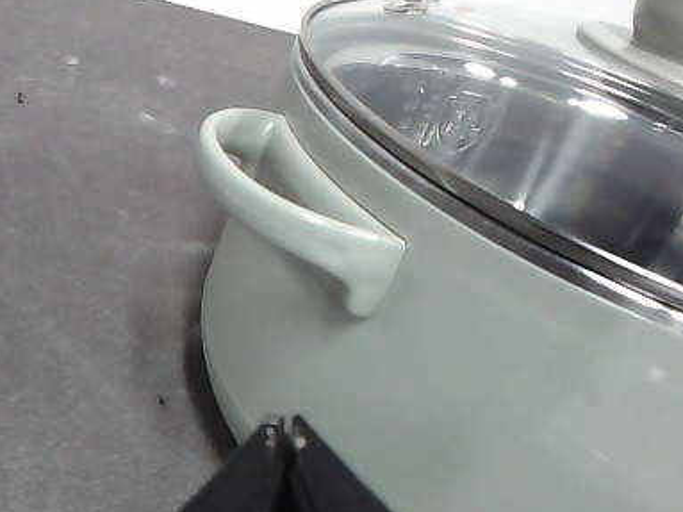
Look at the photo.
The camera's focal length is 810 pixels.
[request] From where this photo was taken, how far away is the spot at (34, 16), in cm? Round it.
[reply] 59 centimetres
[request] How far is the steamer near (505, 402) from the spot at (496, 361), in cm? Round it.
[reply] 1 centimetre
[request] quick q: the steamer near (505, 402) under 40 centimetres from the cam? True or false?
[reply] true
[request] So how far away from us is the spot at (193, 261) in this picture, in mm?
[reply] 395 millimetres
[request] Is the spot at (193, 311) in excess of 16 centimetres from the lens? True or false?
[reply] true
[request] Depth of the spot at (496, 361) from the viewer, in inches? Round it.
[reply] 8 inches
